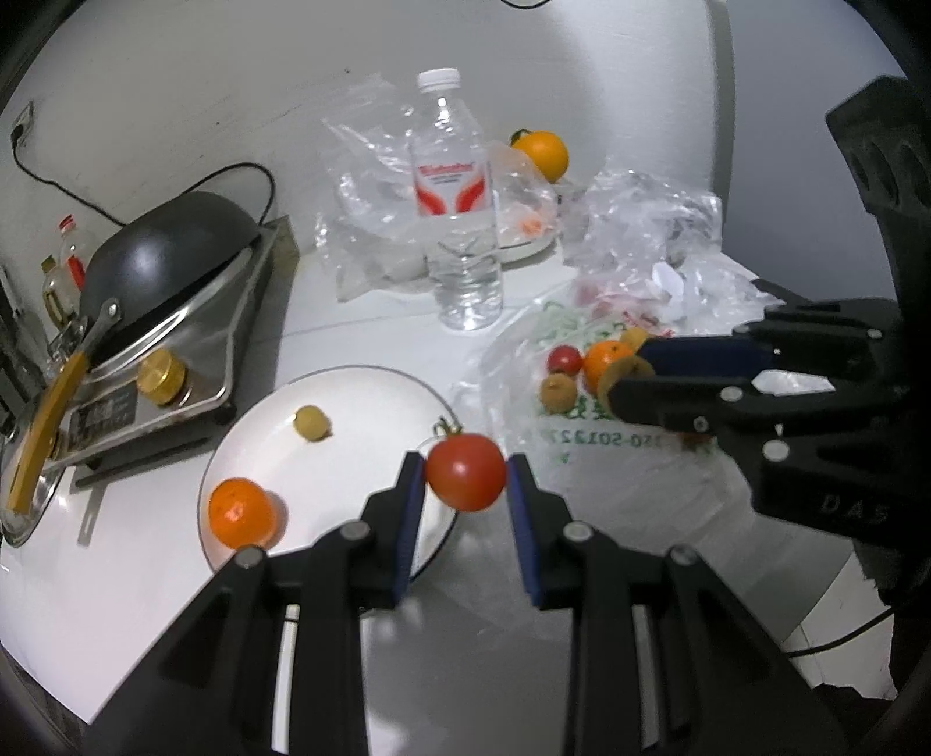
**Question:** Wider than 12mm? I mean the tomato at (466, 471).
**Answer:** yep

**Question:** Let me check the distance from the plate at (383, 413) to the tomato at (466, 471). Report lengths in mm.
**Answer:** approx. 141mm

